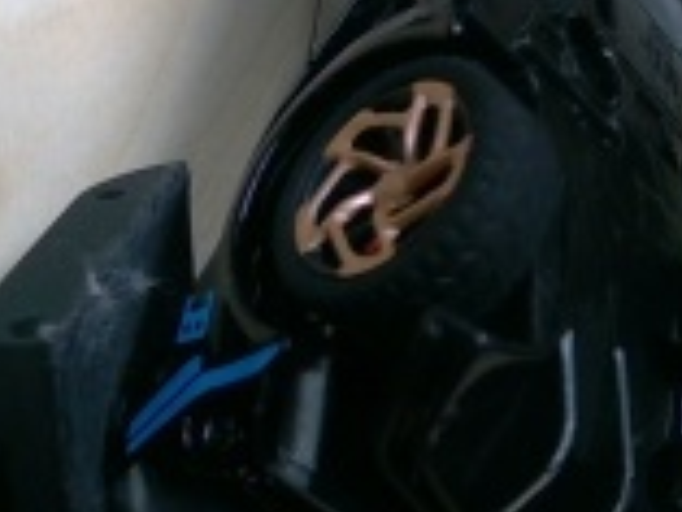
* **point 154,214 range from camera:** 8.4 centimetres
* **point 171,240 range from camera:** 8.8 centimetres
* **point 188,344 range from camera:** 8.0 centimetres
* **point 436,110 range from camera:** 7.3 centimetres
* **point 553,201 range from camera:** 7.1 centimetres
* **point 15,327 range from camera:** 6.7 centimetres
